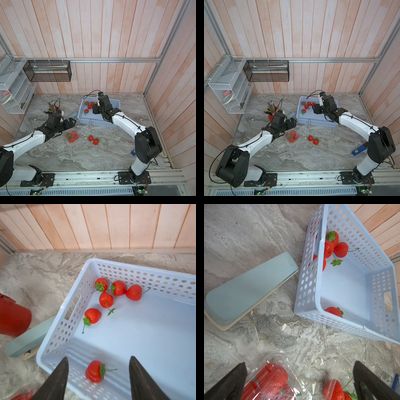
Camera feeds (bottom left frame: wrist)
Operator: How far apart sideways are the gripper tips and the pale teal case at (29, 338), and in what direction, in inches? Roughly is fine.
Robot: left: 7
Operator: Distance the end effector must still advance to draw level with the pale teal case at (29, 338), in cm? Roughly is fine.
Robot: 14
